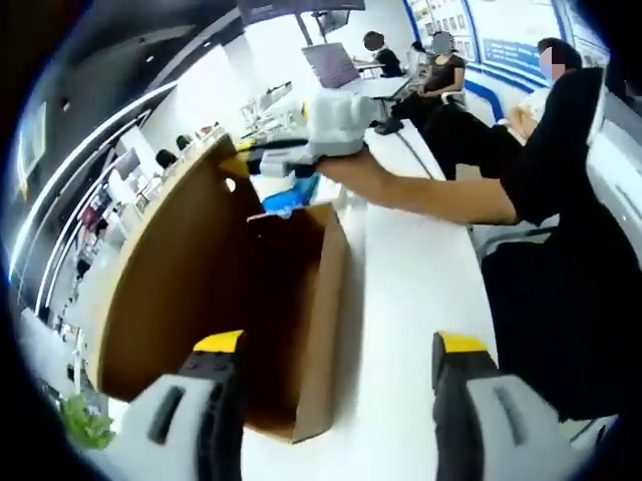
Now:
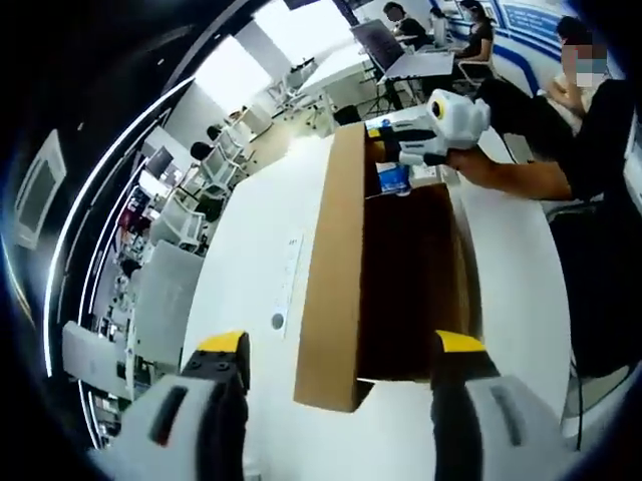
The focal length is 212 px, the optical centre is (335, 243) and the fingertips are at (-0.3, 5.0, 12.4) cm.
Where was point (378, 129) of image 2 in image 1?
[252, 141]
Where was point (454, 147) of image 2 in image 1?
[327, 154]
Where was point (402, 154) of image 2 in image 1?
[263, 165]
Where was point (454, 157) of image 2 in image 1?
[330, 167]
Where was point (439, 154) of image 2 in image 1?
[303, 162]
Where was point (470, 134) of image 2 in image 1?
[340, 133]
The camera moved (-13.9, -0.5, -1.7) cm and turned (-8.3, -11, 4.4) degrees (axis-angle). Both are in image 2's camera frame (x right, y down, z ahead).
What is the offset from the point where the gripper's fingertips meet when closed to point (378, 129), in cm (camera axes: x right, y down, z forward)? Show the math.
In image 1: (252, 141)
Lens distortion: too large to triangulate
Estimated depth ≈ 26.9 cm
Right of the camera ≈ 6.2 cm
Down from the camera ≈ -16.4 cm
From the fingertips = (right, down, depth) − fingertips = (6.2, -16.4, 26.9) − (-0.3, 5.0, 12.4) = (6.5, -21.4, 14.5) cm
Between the fingers? no
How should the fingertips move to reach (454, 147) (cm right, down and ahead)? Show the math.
In image 1: (327, 154)
Lens distortion: too large to triangulate
Estimated depth ≈ 23.5 cm
Right of the camera ≈ 16.3 cm
Down from the camera ≈ -13.1 cm
From the fingertips = (right, down, depth) − fingertips = (16.3, -13.1, 23.5) − (-0.3, 5.0, 12.4) = (16.6, -18.1, 11.1) cm
Between the fingers? no
